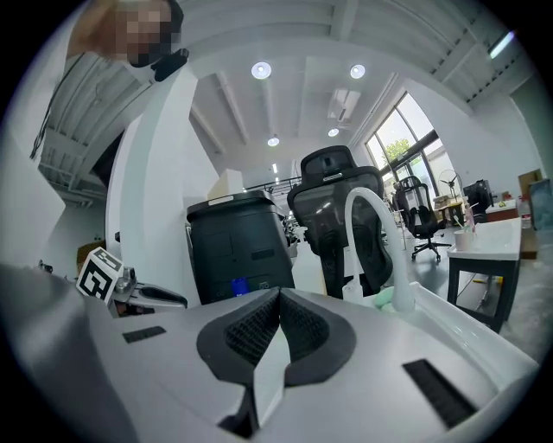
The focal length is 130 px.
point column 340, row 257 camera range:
64 centimeters
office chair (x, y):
column 333, row 217
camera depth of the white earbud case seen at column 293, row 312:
not in frame
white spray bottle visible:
no
